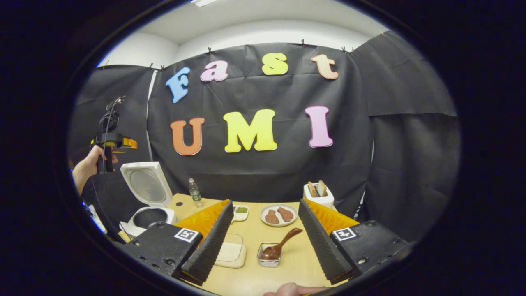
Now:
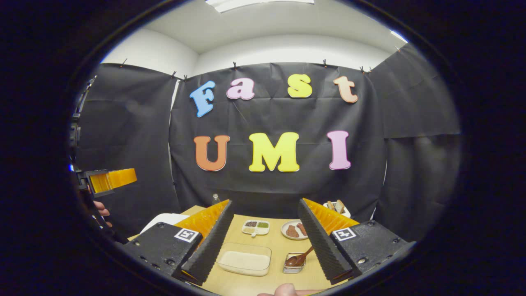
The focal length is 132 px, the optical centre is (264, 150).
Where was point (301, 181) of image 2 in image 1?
[280, 160]
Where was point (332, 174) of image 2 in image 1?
[313, 152]
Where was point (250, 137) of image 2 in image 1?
[225, 117]
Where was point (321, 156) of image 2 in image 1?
[300, 133]
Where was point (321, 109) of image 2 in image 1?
[299, 86]
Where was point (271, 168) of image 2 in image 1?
[247, 148]
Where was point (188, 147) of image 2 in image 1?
[165, 133]
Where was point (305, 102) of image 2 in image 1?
[281, 79]
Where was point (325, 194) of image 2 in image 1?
[307, 174]
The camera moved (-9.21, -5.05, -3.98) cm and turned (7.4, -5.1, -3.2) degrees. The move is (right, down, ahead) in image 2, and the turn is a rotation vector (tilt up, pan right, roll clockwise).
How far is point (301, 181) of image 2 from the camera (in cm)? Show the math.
In image 1: (280, 160)
Lens distortion: too large to triangulate
Depth by eye: about 88.5 cm
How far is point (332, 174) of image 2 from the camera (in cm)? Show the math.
In image 1: (313, 152)
Lens distortion: too large to triangulate
Depth by eye: about 84.4 cm
